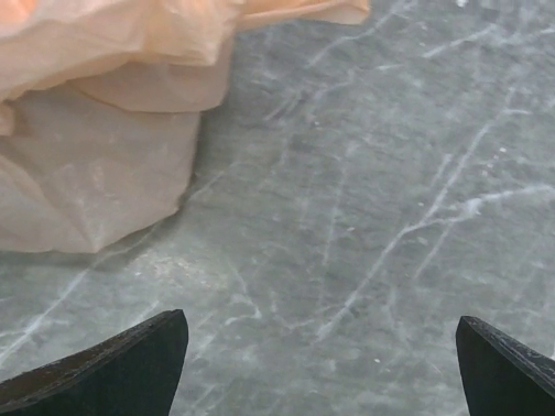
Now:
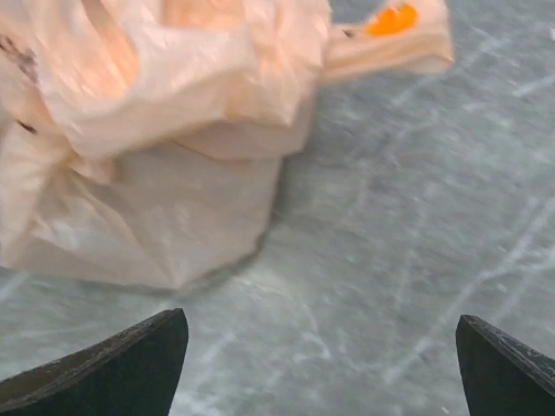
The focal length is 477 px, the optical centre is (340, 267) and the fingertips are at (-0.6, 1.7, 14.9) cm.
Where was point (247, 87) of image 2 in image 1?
[167, 18]
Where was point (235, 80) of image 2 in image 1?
[154, 8]
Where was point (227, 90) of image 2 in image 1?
[146, 20]
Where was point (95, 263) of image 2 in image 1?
out of view
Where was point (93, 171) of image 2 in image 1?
out of view
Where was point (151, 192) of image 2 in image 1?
[59, 146]
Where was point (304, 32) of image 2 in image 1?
out of view
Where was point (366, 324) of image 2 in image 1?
[295, 282]
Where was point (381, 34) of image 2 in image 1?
out of view
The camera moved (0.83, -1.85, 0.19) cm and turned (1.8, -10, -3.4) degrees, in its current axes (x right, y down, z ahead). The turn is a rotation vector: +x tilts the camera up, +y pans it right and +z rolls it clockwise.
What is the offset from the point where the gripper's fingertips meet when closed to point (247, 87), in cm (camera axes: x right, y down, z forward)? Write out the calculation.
Match in image 1: (167, 18)
Lens distortion: small
With the camera's turn undone = (167, 18) rotated by (-1.8, 10, 3.4) degrees = (272, 40)
Parallax in y = 40 - 87 = -47 px
Pixels from centre = 40 - 267 = -227 px
Depth = (focal length * move down - pixels from centre * move ahead) / parallax = (477 * (-1.85) - (-227) * 0.19) / (-47) = (-882.45 - (-43.13)) / (-47) = -839.32 / (-47) = 17.9 cm
Right of the camera = (x - centre x) * depth / focal length = (247 - 340) * 17.9 / 477 = -3.5 cm
Down from the camera = (y - centre y) * depth / focal length = (87 - 267) * 17.9 / 477 = -6.8 cm
From the fingertips = (right, down, depth) - fingertips = (-3.5, -6.8, 17.9) - (-0.6, 1.7, 14.9) = (-2.9, -8.5, 3.0) cm
Would closing now pinch that exact spot? no
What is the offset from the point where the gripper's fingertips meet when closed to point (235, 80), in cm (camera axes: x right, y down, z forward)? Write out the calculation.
Match in image 1: (154, 8)
Lens distortion: small
With the camera's turn undone = (154, 8) rotated by (-1.8, 10, 3.4) degrees = (261, 31)
Parallax in y = 31 - 80 = -49 px
Pixels from centre = 31 - 267 = -236 px
Depth = (focal length * move down - pixels from centre * move ahead) / parallax = (477 * (-1.85) - (-236) * 0.19) / (-49) = (-882.45 - (-44.84)) / (-49) = -837.61 / (-49) = 17.1 cm
Right of the camera = (x - centre x) * depth / focal length = (235 - 340) * 17.1 / 477 = -3.8 cm
Down from the camera = (y - centre y) * depth / focal length = (80 - 267) * 17.1 / 477 = -6.7 cm
From the fingertips = (right, down, depth) - fingertips = (-3.8, -6.7, 17.1) - (-0.6, 1.7, 14.9) = (-3.2, -8.4, 2.2) cm
Would closing now pinch that exact spot? no
